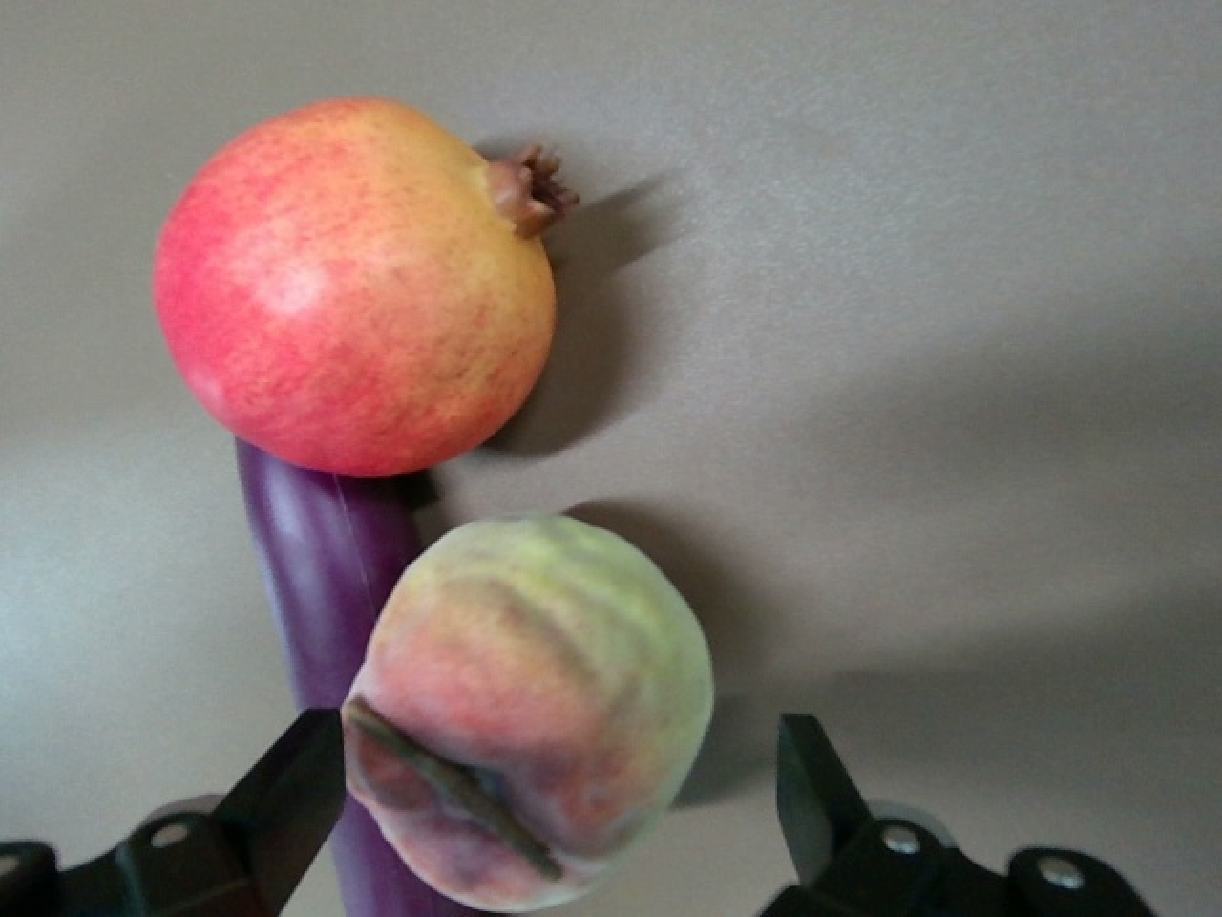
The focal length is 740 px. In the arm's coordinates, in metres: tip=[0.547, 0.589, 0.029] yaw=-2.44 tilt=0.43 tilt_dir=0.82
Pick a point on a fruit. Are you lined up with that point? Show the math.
Fruit: at (527, 707)
Spot straight below the gripper: (567, 730)
Gap right in the image ≈ 0.009 m (as if seen from straight overhead; perspective puts the point's pixel left of the landing spot)
Gap up in the image ≈ 0.023 m
Image right, in the arm's axes = (cos(yaw), sin(yaw)) = (cos(-2.44), sin(-2.44)) = (-0.764, -0.645)
Image up, in the arm's axes = (-sin(yaw), cos(yaw)) = (0.645, -0.764)
Move = gap right × image right + gap up × image up = 0.009 × (-0.764, -0.645) + 0.023 × (0.645, -0.764) = (0.008, -0.023) m
New position = tip + move = (0.547, 0.589) + (0.008, -0.023) = (0.555, 0.566) m
Length of the move = √(0.008² + (-0.023)²) = 0.024 m
Lined up (within 0.02 m)? 0.024 ≥ 0.02, so no
